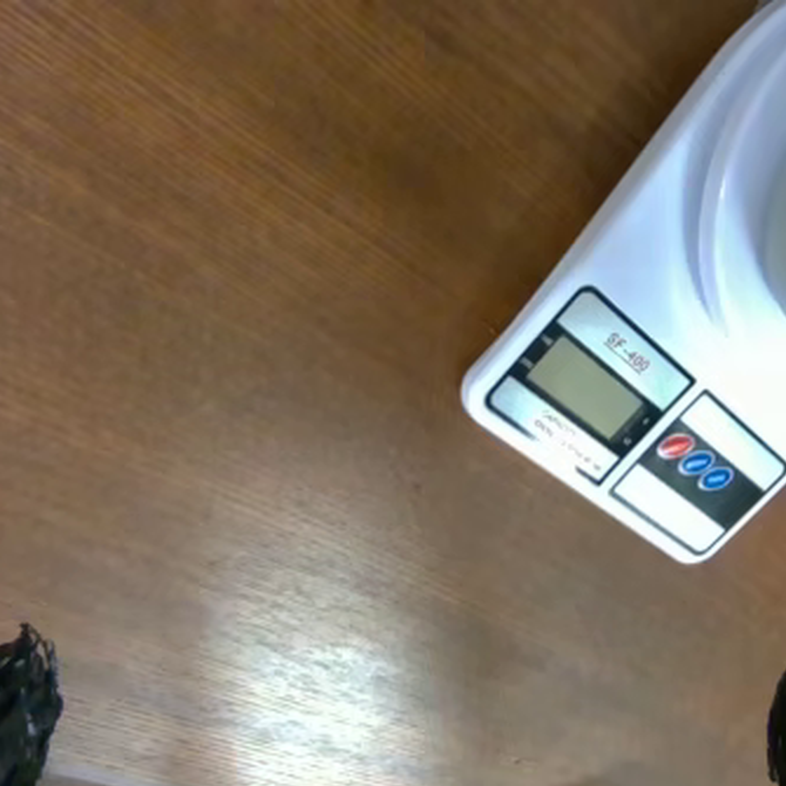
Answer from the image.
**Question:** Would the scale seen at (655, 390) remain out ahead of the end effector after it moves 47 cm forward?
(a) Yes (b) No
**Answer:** (b)

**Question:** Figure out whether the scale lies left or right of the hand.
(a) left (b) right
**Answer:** (b)

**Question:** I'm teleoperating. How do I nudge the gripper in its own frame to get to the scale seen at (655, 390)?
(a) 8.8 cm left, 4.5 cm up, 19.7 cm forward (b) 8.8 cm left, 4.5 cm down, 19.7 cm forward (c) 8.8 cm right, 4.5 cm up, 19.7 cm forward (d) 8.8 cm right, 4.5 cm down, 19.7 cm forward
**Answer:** (d)

